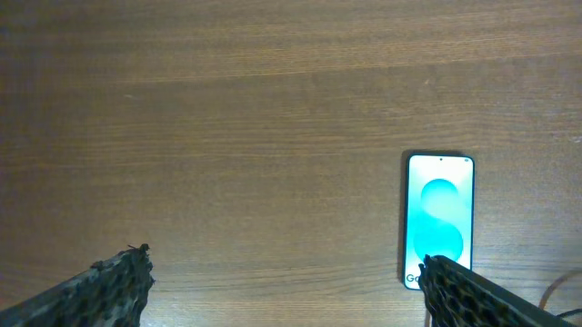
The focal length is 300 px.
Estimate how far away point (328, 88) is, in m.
0.369
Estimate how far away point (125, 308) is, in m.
0.089
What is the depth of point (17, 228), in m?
0.387
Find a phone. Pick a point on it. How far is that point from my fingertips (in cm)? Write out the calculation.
Where the fingertips would meet: pixel (288, 268), depth ~ 9.5 cm
Phone: pixel (439, 196), depth ~ 34.2 cm
Forward = object depth - fingertip depth = 34.2 - 9.5 = 24.7 cm
Right of the fingertips ~ 17.3 cm
Down from the fingertips ~ 0.4 cm
Total distance = sqrt(forward**2 + right**2 + down**2) = sqrt(24.7**2 + 17.3**2 + 0.4**2) = 30.2 cm
